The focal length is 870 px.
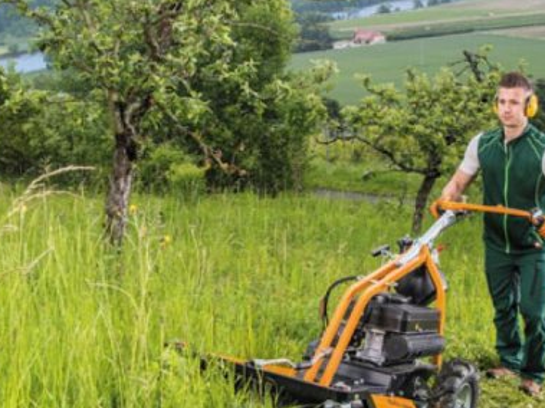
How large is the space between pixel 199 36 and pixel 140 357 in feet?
14.7

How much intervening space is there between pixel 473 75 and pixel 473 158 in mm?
6148

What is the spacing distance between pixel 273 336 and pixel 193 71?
301 cm

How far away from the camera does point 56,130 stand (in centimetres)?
1243

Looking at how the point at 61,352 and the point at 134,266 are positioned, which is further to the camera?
the point at 134,266

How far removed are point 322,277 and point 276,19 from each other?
968 cm

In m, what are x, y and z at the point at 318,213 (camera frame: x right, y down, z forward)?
(0.73, 0.15, 13.76)

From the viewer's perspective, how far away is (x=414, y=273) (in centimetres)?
485

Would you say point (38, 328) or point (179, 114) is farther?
point (179, 114)

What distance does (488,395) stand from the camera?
5.69 metres

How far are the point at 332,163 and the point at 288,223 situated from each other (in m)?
18.0

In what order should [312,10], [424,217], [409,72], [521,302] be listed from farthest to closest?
[312,10] → [424,217] → [409,72] → [521,302]

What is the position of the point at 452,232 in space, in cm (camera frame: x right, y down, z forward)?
(289, 45, 1392)

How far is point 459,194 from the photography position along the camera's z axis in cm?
551

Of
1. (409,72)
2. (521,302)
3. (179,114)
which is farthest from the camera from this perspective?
(409,72)

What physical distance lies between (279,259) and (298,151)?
7.59m

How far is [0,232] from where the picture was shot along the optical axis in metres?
3.80

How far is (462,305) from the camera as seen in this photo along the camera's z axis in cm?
756

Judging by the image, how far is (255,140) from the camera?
54.5 feet

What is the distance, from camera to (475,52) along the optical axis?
468 inches

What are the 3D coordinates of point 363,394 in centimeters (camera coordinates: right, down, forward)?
(43, 89, 408)

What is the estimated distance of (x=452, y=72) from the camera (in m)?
11.4

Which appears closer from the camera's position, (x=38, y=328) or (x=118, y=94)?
(x=38, y=328)
